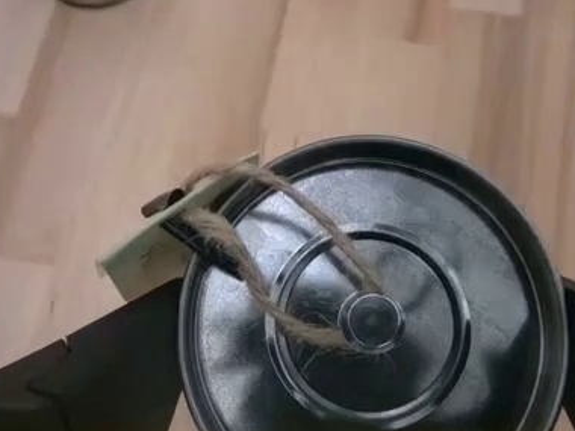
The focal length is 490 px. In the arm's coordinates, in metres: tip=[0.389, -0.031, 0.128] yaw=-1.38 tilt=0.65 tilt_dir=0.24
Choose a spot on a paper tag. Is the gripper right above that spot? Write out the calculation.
Paper tag: pixel (147, 260)
Spot straight below the gripper: (364, 297)
Gap right in the image ~ -0.043 m
Gap up in the image ~ 0.005 m
Image right, in the arm's axes = (cos(yaw), sin(yaw)) = (cos(-1.38), sin(-1.38)) = (0.190, -0.982)
Image up, in the arm's axes = (-sin(yaw), cos(yaw)) = (0.982, 0.190)
Move = gap right * image right + gap up * image up = -0.043 * (0.190, -0.982) + 0.005 * (0.982, 0.190) = (-0.003, 0.043) m
Goal = tip + move = (0.389, -0.031) + (-0.003, 0.043) = (0.386, 0.012) m
Length of the move = sqrt((-0.003)**2 + 0.043**2) = 0.043 m
Lined up (within 0.02 m)? 0.043 >= 0.02, so no
